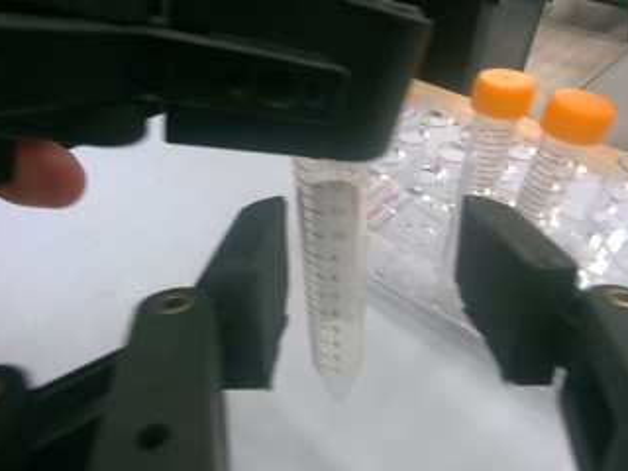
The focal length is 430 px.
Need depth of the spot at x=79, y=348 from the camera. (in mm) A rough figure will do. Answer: 210mm
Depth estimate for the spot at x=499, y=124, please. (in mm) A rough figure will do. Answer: 148mm
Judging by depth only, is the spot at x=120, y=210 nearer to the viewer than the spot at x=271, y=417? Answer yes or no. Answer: No
